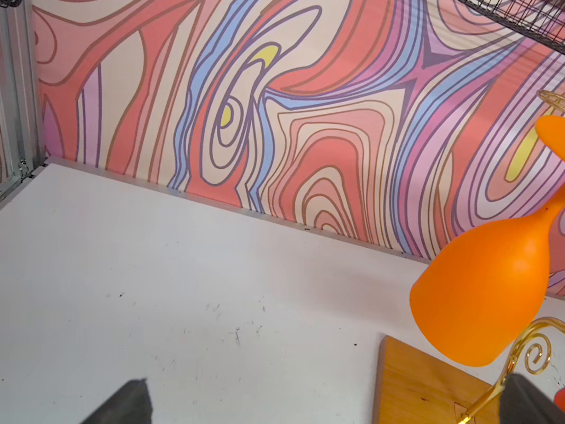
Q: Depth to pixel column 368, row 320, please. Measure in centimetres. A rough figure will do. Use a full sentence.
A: Seen from the camera, pixel column 368, row 320 lies at a depth of 50 centimetres.
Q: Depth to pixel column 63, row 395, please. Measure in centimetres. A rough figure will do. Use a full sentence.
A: Seen from the camera, pixel column 63, row 395 lies at a depth of 34 centimetres.
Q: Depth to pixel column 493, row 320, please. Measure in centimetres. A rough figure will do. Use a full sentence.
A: Seen from the camera, pixel column 493, row 320 lies at a depth of 25 centimetres.
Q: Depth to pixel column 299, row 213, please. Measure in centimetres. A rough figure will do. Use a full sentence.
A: Seen from the camera, pixel column 299, row 213 lies at a depth of 63 centimetres.
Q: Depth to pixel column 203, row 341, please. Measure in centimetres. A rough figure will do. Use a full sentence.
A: Seen from the camera, pixel column 203, row 341 lies at a depth of 41 centimetres.
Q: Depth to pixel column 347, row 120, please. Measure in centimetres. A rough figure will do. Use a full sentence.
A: Seen from the camera, pixel column 347, row 120 lies at a depth of 54 centimetres.
